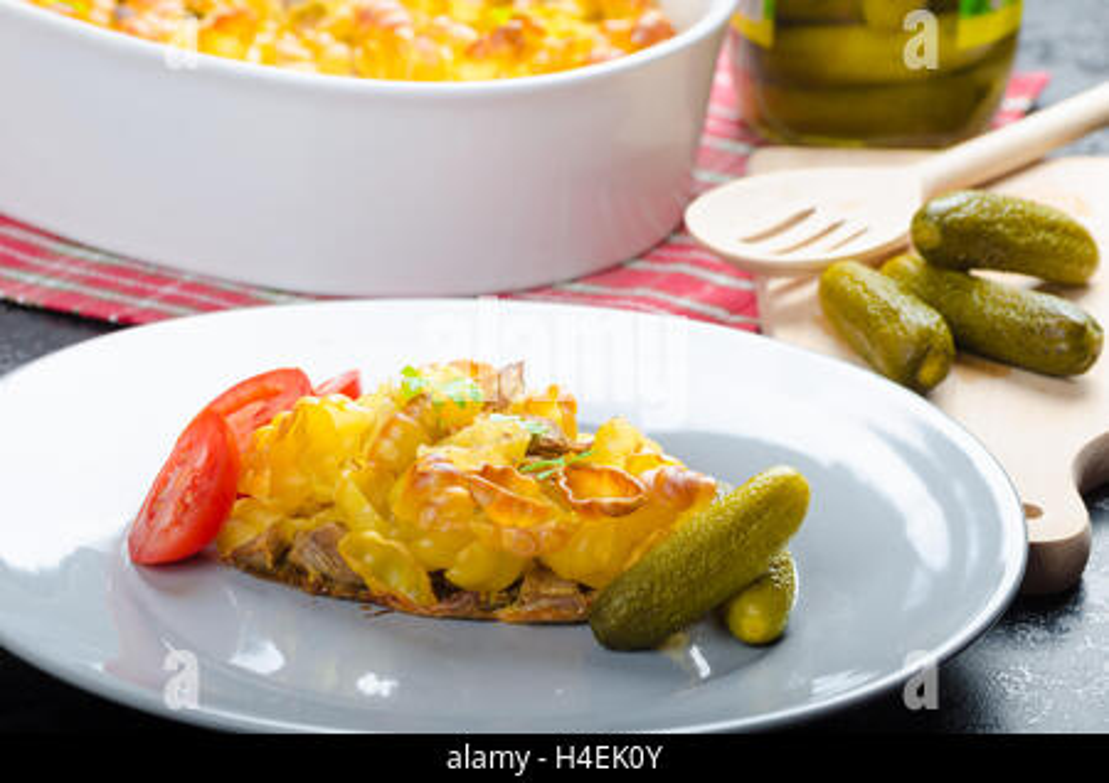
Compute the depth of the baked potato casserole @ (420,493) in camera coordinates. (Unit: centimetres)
62.3cm
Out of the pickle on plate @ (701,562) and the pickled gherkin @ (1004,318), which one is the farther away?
The pickled gherkin
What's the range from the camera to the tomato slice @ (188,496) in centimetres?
64.1cm
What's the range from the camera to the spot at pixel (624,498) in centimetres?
61.9cm
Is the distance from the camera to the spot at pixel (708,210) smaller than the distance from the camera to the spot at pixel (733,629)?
Nope
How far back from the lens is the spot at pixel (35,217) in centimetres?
92.1cm
